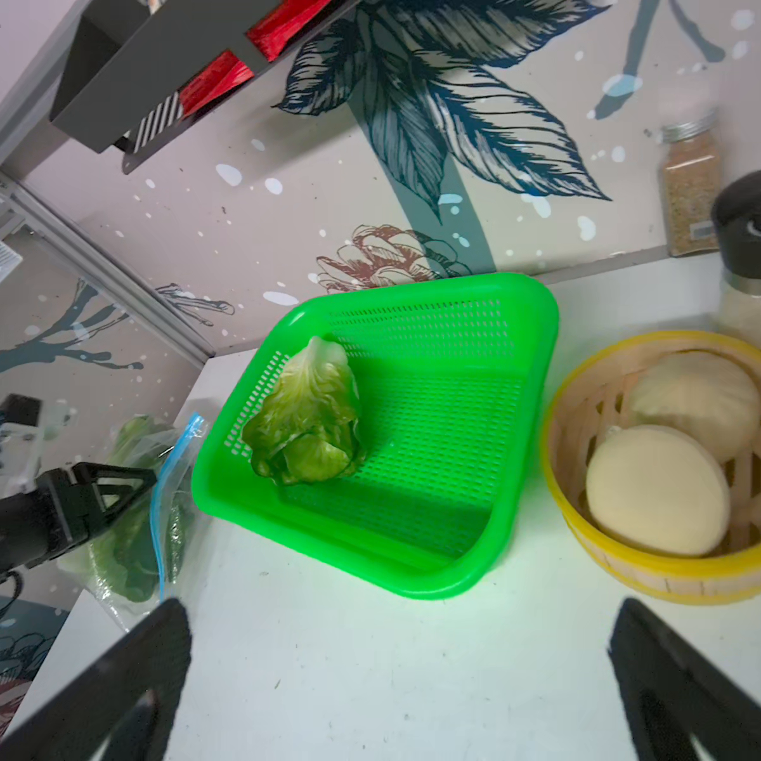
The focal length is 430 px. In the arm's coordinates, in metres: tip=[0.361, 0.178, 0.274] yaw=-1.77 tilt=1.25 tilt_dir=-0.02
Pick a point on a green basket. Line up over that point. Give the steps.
Green basket: pixel (447, 344)
Where the gripper would land: (598, 738)
Offset right in the picture ≈ -0.058 m
Offset up in the picture ≈ 0.318 m
Picture right, in the arm's axes = (cos(yaw), sin(yaw)) = (cos(-1.77), sin(-1.77)) = (-0.198, -0.980)
Picture up, in the arm's axes = (-sin(yaw), cos(yaw)) = (0.980, -0.198)
Move = offset right · picture right + offset up · picture up = -0.058 · (-0.198, -0.980) + 0.318 · (0.980, -0.198) = (0.323, -0.006) m
Target = tip + move = (0.361, 0.178) + (0.323, -0.006) = (0.684, 0.172) m
Distance to move = √(0.323² + (-0.006)²) = 0.323 m
Lined up before moving (within 0.02 m)? 0.323 ≥ 0.02, so no
